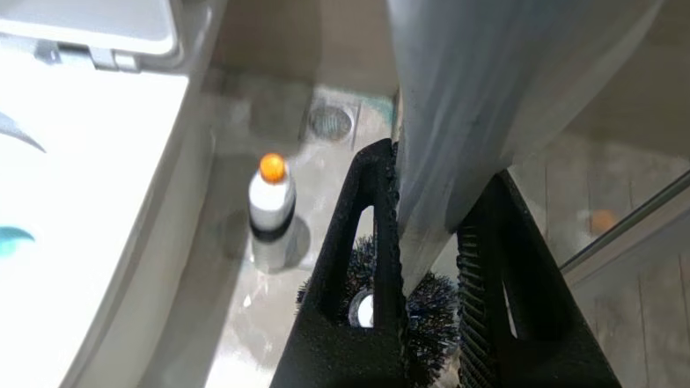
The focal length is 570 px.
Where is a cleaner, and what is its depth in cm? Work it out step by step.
Pixel: (272, 195)
Edge pixels: (249, 212), (294, 212)
Span in the image = 294 - 249 = 45 px
True span ≈ 6.1 cm
Distance from the camera = focal length · true span / span in the image = 570 · 6.1 / 45 = 77.3 cm
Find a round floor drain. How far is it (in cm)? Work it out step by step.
Pixel: (330, 120)
Edge pixels: (308, 123), (351, 123)
Span in the image = 351 - 308 = 43 px
True span ≈ 8.0 cm
Distance from the camera = focal length · true span / span in the image = 570 · 8.0 / 43 = 106.0 cm
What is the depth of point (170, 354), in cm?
84.2
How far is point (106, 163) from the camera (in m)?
0.52
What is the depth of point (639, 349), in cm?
93.0
